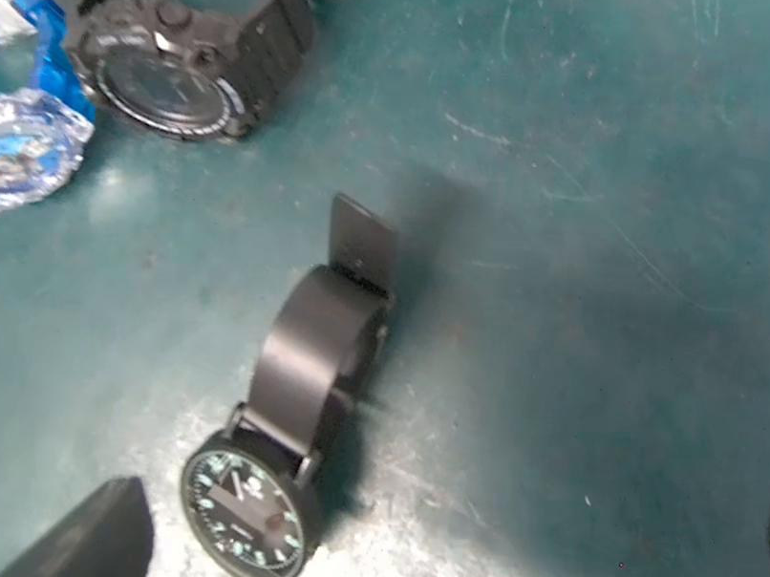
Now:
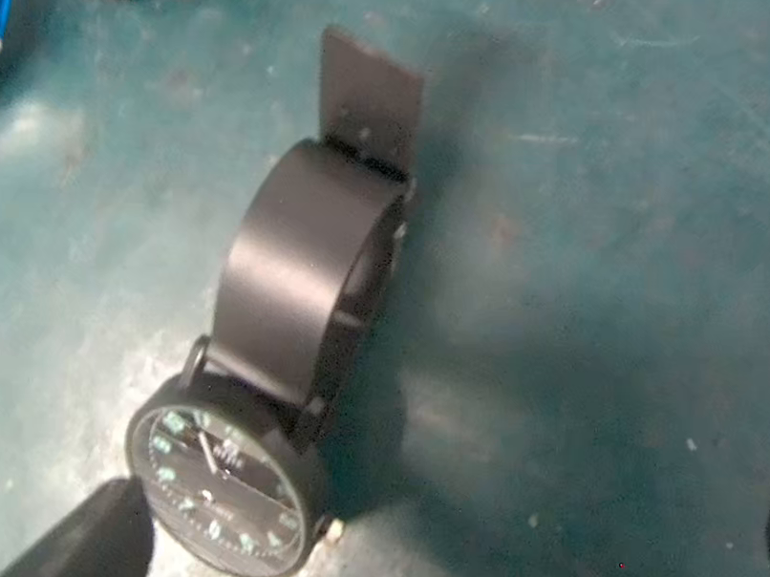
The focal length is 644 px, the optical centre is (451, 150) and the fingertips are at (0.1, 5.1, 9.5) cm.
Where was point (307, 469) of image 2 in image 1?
[307, 502]
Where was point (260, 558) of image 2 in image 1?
[270, 570]
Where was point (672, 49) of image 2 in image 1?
[585, 203]
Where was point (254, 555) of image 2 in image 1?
[265, 568]
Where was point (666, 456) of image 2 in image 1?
[569, 508]
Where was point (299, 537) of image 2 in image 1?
[298, 555]
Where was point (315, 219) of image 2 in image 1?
[322, 323]
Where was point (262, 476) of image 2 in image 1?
[276, 506]
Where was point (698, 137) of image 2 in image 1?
[602, 269]
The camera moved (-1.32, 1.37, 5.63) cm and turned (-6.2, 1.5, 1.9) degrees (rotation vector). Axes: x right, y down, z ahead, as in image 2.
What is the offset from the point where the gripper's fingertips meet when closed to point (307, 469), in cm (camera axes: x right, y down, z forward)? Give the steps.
In image 1: (307, 502)
Lens distortion: small, but non-square pixels can throw off triangulation
Depth ≈ 11.4 cm
Right of the camera ≈ -2.6 cm
Down from the camera ≈ 5.3 cm
From the fingertips = (right, down, depth) − fingertips = (-2.6, 5.3, 11.4) − (0.1, 5.1, 9.5) = (-2.7, 0.2, 1.9) cm
Between the fingers? no
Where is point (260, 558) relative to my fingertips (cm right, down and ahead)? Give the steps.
In image 1: (270, 570)
Lens distortion: small, but non-square pixels can throw off triangulation
Depth ≈ 12.0 cm
Right of the camera ≈ -3.6 cm
Down from the camera ≈ 7.1 cm
From the fingertips = (right, down, depth) − fingertips = (-3.6, 7.1, 12.0) − (0.1, 5.1, 9.5) = (-3.7, 2.0, 2.5) cm
Between the fingers? no
